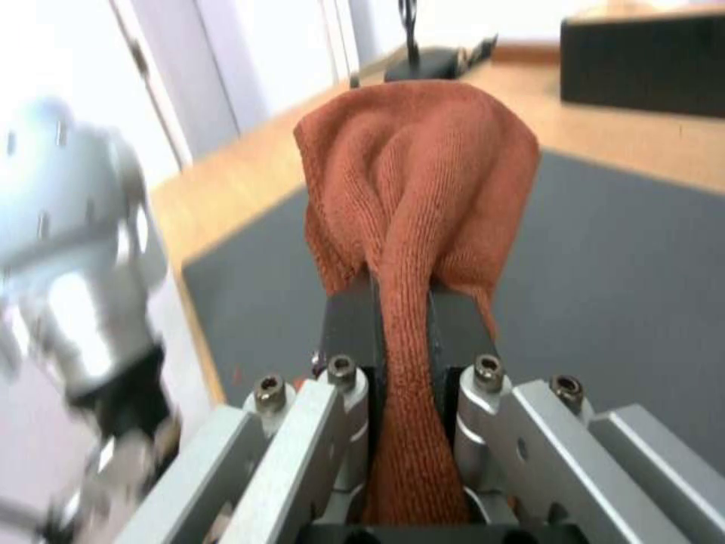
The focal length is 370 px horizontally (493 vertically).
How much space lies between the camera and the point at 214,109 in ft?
3.029

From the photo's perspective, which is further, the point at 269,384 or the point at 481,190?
the point at 481,190

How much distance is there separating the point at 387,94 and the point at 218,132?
87.6 cm

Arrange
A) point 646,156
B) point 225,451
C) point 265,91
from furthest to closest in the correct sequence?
point 265,91, point 646,156, point 225,451

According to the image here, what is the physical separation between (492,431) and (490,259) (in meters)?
0.071

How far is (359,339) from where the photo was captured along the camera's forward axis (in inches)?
3.98

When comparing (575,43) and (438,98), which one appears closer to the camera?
(438,98)

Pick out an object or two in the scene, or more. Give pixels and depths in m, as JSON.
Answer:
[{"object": "towel", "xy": [416, 181], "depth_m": 0.137}]

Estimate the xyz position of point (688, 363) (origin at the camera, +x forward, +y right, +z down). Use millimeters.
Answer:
(245, 216, 45)

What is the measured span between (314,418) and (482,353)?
0.048 meters

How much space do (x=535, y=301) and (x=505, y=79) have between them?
50.5cm

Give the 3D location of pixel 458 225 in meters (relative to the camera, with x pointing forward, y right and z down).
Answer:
(0.140, 0.036, -0.014)

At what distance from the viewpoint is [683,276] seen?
0.948 ft

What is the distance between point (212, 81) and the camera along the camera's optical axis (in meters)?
0.918

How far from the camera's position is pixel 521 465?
0.076 meters

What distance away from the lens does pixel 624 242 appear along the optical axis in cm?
32.9

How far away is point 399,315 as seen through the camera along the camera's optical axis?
4.39 inches

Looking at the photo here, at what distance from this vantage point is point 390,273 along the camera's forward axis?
0.392ft
